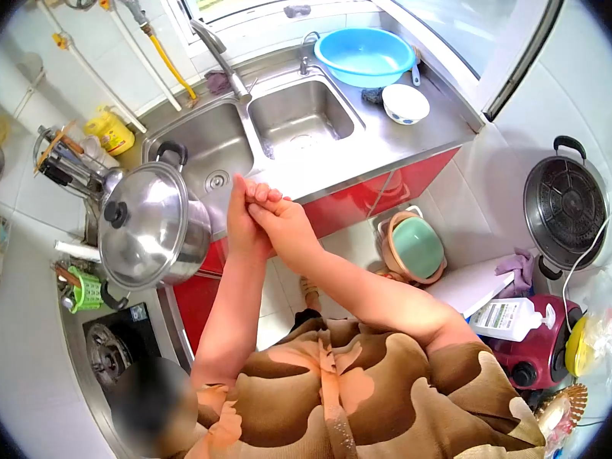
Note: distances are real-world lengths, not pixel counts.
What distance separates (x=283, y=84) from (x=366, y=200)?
77.9 centimetres

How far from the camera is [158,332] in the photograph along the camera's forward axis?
50.9 centimetres

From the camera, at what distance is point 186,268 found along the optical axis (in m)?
0.45

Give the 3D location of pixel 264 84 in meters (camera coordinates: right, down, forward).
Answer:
(-0.151, -0.531, 0.737)

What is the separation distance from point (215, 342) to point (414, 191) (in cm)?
125.1

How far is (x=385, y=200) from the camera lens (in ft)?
4.20

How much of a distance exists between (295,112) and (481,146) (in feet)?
2.36

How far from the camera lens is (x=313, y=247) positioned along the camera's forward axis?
29.6 cm

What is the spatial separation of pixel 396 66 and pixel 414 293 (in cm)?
78.7

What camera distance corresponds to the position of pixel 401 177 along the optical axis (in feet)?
4.04

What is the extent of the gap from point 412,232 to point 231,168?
3.075 ft

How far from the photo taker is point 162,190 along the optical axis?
420 millimetres

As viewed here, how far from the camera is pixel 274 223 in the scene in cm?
29.5

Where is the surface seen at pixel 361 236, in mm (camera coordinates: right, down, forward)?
(305, 40, 1269)

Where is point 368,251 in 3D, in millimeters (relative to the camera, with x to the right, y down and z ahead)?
(362, 125, 1320)

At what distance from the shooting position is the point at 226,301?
0.30 metres

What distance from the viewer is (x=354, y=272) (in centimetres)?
29.0

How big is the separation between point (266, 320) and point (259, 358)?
93.2 centimetres
